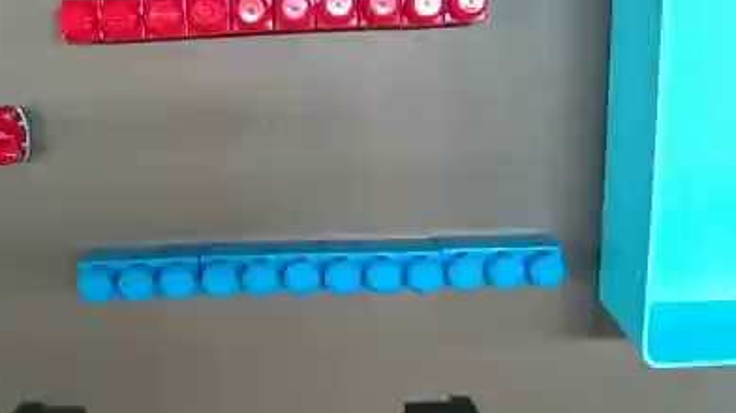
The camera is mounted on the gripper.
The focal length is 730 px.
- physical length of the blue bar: 0.380 m
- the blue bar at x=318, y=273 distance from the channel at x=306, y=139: 0.107 m
